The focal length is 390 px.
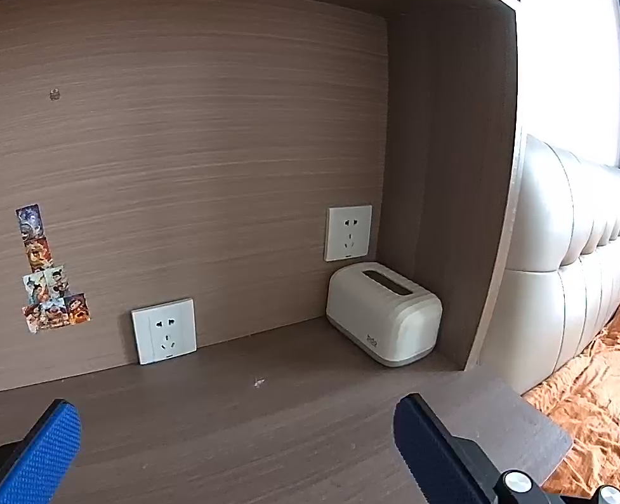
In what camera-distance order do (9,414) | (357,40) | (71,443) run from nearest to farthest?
1. (71,443)
2. (9,414)
3. (357,40)

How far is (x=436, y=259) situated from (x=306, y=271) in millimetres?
199

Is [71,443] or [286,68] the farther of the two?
[286,68]

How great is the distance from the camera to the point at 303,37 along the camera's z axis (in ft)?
1.554

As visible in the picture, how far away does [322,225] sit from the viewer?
0.587 meters

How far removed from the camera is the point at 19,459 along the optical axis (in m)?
0.061

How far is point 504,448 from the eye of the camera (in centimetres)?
38.5

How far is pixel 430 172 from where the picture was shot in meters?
0.544

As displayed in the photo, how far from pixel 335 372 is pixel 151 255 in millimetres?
287

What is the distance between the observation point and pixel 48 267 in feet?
1.259

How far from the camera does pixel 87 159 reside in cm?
37.6

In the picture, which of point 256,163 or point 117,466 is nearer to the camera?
point 117,466

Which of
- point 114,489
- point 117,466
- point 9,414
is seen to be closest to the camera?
point 114,489

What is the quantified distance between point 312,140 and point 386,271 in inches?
9.12

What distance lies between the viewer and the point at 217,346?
1.788ft

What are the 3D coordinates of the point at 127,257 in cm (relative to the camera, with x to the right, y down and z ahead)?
(-22.0, 0.3, 43.9)

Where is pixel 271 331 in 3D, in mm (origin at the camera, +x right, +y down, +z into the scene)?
(-58, 122, 596)

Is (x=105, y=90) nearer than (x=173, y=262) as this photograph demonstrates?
Yes

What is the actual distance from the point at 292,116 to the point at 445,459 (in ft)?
1.583

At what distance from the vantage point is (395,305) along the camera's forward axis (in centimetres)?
50.9

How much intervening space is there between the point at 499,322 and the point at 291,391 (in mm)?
463

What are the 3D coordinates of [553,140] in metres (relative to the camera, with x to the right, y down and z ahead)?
(0.684, -0.320, 0.897)

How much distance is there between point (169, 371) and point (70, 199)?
10.17 inches
